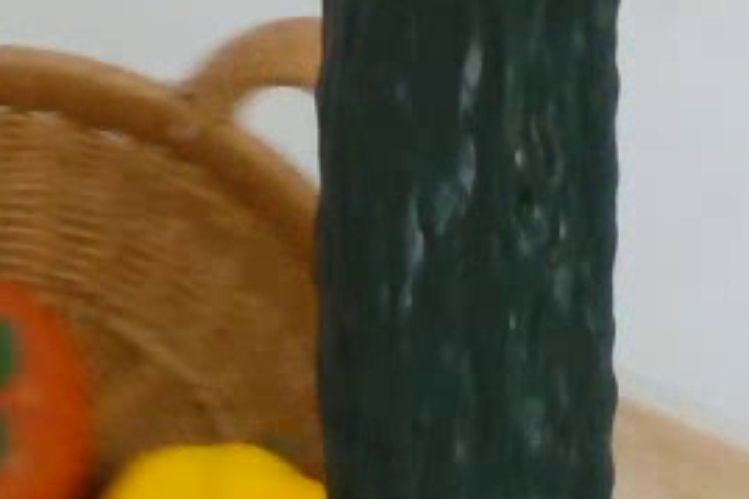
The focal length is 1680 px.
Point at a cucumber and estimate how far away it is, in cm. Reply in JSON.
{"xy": [466, 196], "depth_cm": 16.6}
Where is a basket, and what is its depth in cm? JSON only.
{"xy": [104, 165], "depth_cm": 52.8}
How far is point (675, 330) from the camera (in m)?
0.583
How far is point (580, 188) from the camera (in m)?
0.170
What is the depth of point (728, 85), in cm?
62.9
